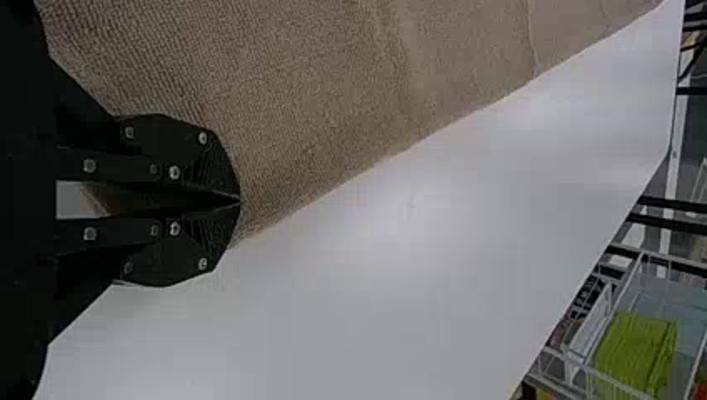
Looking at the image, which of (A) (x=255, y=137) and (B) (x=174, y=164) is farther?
(A) (x=255, y=137)

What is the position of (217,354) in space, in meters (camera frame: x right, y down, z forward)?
(-0.084, 0.093, 0.214)

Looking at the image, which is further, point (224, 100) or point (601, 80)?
point (601, 80)

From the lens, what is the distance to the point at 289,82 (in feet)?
0.70

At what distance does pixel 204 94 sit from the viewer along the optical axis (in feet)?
0.61

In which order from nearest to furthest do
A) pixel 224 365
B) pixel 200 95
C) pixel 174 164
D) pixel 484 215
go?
pixel 174 164, pixel 200 95, pixel 224 365, pixel 484 215

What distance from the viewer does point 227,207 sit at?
7.08 inches

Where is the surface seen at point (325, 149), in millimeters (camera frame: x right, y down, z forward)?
(-21, -32, 234)

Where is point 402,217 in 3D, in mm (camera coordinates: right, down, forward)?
(36, 16, 300)

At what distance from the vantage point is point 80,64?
6.17 inches

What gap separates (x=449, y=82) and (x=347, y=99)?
0.350ft

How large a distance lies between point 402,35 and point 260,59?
11.1cm

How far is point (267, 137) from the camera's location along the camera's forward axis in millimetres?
210

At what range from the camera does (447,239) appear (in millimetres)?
350

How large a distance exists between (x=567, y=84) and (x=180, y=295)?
0.50 metres

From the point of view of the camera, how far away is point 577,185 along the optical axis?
555 mm

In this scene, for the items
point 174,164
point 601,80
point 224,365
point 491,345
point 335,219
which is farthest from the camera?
point 601,80

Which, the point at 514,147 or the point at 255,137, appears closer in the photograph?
the point at 255,137

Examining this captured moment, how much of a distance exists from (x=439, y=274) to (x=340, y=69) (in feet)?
0.71

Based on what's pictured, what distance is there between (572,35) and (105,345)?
51.8 centimetres

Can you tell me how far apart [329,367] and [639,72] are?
2.431 feet

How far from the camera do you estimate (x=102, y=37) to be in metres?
0.16

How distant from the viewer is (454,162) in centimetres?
33.4
